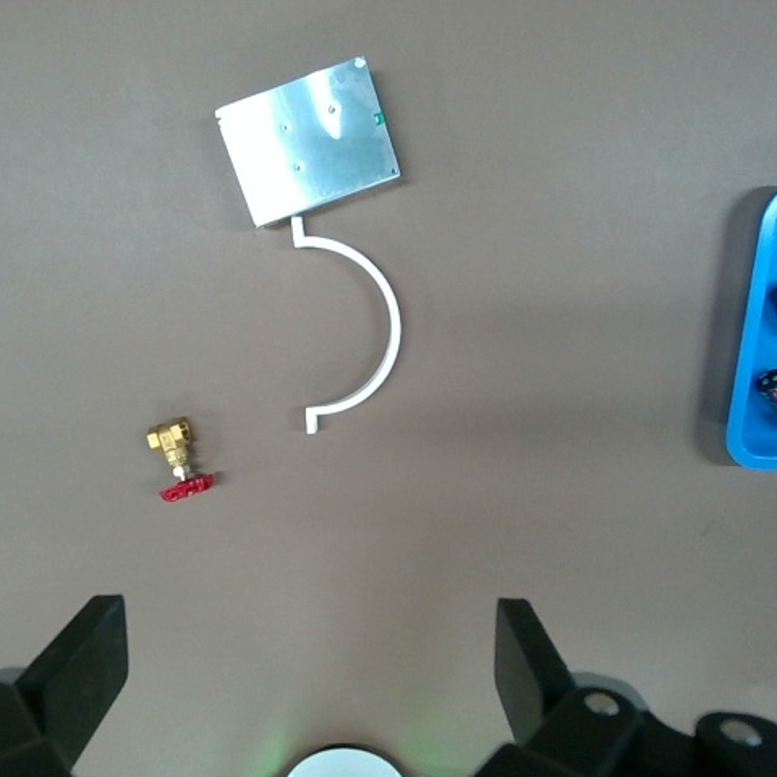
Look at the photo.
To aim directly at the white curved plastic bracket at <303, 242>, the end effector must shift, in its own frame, up.
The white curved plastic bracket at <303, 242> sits 43 cm from the gripper's fingertips.
